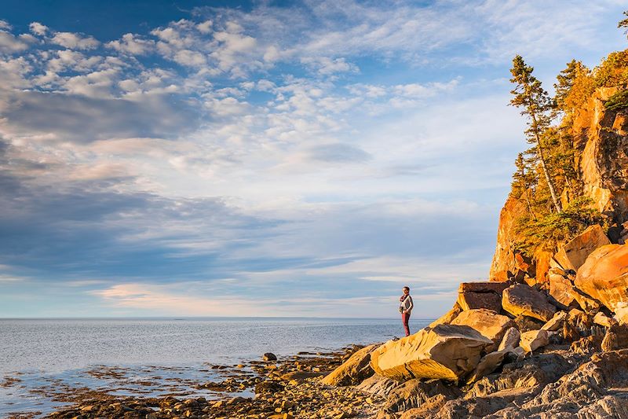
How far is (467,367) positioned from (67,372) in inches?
1339

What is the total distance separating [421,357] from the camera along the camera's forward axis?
15742 mm

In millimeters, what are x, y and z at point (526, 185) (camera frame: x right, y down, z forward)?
(28714, -3291, 63781)

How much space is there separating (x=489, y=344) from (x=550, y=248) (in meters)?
35.4

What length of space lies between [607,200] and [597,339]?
2882cm

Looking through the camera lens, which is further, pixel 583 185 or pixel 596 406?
pixel 583 185

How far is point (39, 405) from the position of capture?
23766 millimetres

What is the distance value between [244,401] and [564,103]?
52438mm

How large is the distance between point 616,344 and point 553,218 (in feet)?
96.6

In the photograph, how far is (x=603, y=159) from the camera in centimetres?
4281

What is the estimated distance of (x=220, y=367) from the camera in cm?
3850

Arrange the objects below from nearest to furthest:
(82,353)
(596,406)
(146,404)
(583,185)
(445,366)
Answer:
(596,406) < (445,366) < (146,404) < (583,185) < (82,353)

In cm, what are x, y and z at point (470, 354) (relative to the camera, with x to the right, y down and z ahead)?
(529, 491, 1595)

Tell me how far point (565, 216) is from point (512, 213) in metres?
23.4

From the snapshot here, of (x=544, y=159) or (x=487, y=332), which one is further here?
(x=544, y=159)

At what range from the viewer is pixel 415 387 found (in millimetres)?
15977

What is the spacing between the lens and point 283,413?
17.8 metres

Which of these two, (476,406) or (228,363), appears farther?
(228,363)

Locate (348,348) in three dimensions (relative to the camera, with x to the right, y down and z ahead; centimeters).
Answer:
(407, 1618, 5494)

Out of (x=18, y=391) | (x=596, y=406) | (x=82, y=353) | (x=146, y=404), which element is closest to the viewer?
(x=596, y=406)

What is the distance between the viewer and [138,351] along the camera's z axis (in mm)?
58500

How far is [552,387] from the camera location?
42.1ft

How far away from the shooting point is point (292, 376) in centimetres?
2734
